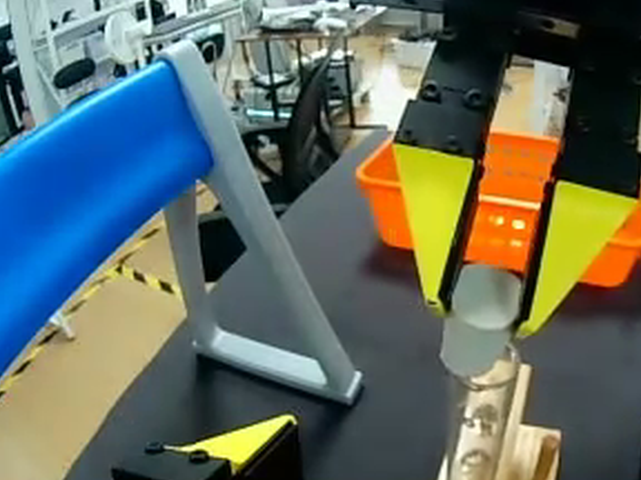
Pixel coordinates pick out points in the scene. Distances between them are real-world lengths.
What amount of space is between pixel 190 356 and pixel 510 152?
0.412m

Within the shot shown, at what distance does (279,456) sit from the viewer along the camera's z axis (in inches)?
3.83

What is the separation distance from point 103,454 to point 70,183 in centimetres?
27.6

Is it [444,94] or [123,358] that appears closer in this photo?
[444,94]

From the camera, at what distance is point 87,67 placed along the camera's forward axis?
2757 mm

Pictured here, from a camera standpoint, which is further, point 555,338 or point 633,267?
point 633,267

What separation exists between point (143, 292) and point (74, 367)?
43.9 centimetres

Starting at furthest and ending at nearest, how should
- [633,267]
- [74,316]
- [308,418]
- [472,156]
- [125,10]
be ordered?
[125,10] > [74,316] > [633,267] > [308,418] > [472,156]

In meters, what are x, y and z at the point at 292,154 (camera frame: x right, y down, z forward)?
(-0.066, -0.185, 1.028)

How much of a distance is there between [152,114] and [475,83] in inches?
6.93

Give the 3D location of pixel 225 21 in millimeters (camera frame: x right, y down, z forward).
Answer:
(-834, -1660, 3370)

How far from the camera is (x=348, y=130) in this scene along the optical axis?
269.3 cm

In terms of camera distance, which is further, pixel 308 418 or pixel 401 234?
pixel 401 234

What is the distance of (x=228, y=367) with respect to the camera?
0.415 m

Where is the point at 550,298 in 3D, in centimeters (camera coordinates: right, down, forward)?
(5.3, 1.4, 10.0)

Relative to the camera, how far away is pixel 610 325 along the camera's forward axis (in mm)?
361

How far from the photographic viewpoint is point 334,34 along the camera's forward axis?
172.1cm

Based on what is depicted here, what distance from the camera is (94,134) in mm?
205

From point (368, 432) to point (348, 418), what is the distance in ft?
0.067

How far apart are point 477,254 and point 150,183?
0.336 meters

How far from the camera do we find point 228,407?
380mm

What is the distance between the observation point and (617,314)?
0.368 m

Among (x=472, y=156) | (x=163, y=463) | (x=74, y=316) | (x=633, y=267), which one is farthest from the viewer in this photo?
(x=74, y=316)
